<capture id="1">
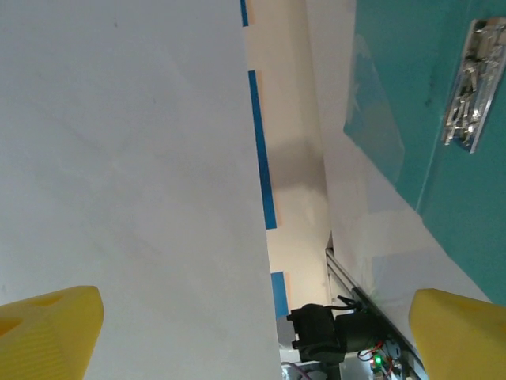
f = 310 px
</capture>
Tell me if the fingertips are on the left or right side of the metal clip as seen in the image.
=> left
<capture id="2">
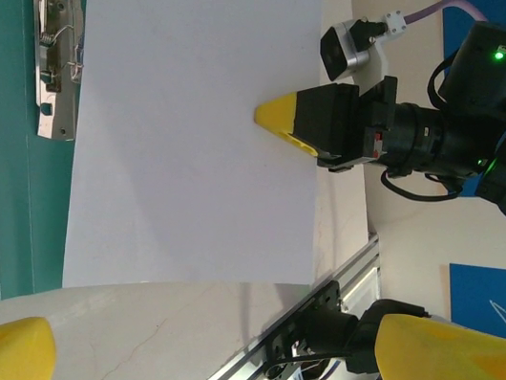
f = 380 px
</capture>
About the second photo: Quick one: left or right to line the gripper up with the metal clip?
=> left
